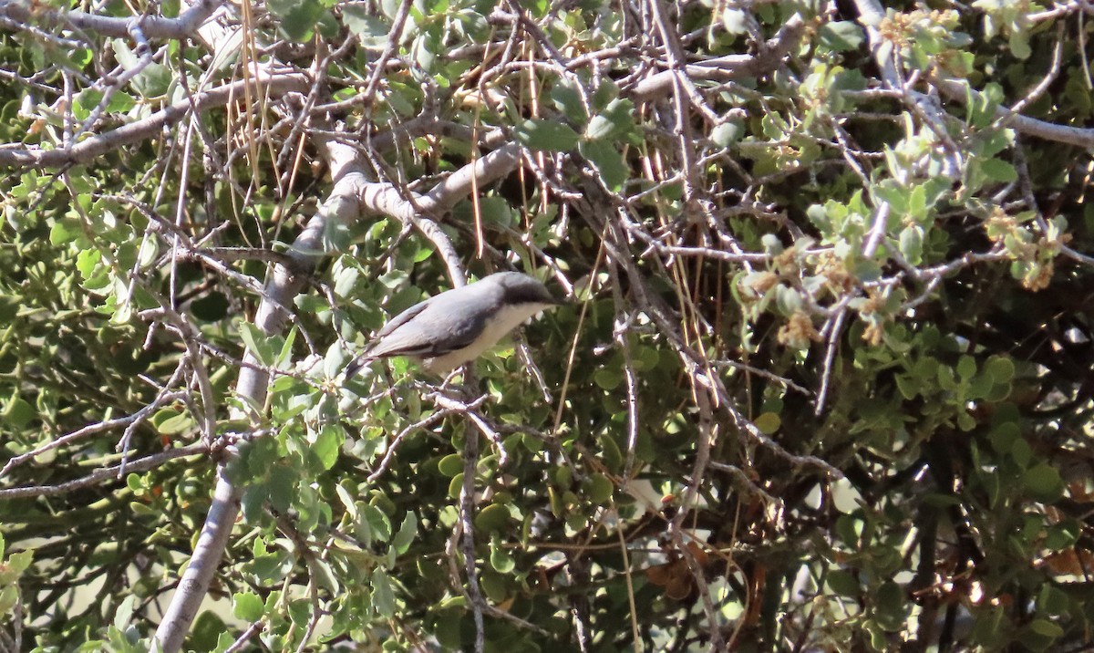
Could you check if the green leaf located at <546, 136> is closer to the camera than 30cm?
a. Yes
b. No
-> b.
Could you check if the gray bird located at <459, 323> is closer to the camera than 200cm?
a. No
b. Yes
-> b.
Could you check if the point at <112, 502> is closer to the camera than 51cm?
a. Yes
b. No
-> b.
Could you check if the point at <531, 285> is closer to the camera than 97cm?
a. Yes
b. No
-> a.
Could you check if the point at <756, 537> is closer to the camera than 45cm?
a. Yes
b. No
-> b.
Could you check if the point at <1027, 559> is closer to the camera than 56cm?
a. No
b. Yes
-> a.
